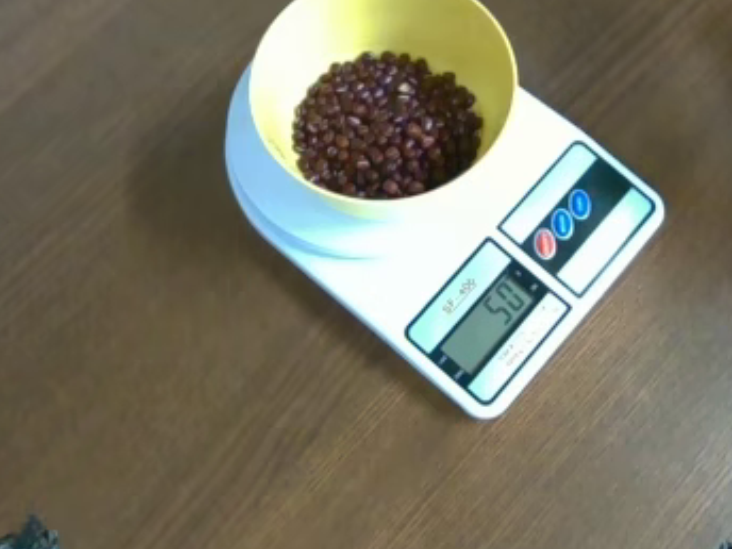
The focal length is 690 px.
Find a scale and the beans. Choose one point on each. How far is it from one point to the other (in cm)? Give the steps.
Scale: pixel (343, 281), depth: about 34.8 cm
Beans: pixel (388, 124), depth: about 33.6 cm
Difference across the image: about 7.9 cm
Depth difference = 34.8 - 33.6 = 1.2 cm
Straight-line distance = sqrt(difference across the image^2 + depth difference^2) = sqrt(7.9^2 + 1.2^2) = 8.0 cm
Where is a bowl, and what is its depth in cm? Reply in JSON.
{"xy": [386, 3], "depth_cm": 33.3}
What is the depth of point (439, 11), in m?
0.330
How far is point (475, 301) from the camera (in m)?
0.346
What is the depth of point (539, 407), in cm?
35.1
